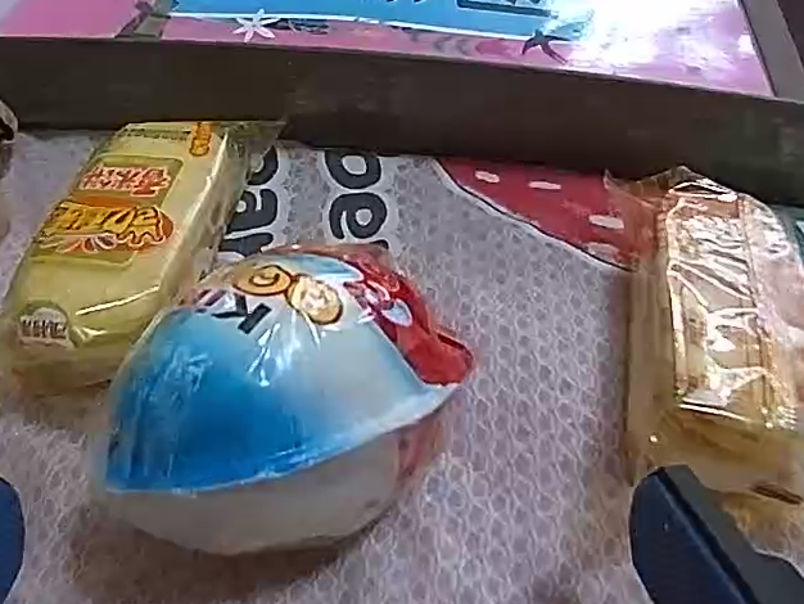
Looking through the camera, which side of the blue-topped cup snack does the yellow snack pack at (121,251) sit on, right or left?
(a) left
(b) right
(a)
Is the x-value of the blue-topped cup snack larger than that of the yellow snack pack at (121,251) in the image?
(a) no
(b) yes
(b)
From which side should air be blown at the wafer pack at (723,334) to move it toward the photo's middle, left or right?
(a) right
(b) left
(a)
